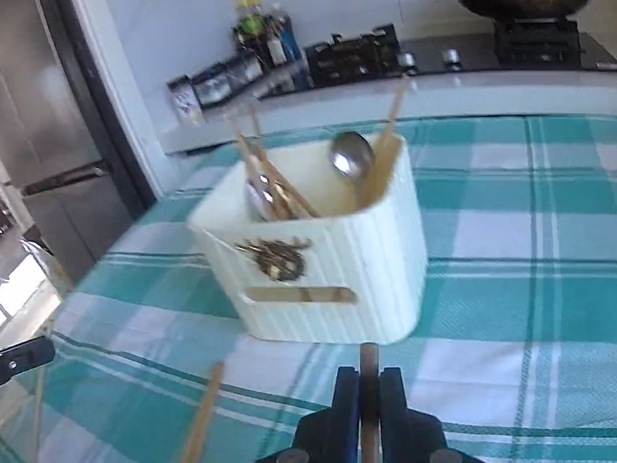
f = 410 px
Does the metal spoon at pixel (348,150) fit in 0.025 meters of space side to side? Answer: no
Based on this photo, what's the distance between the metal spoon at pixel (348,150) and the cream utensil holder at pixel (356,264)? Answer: 0.120 meters
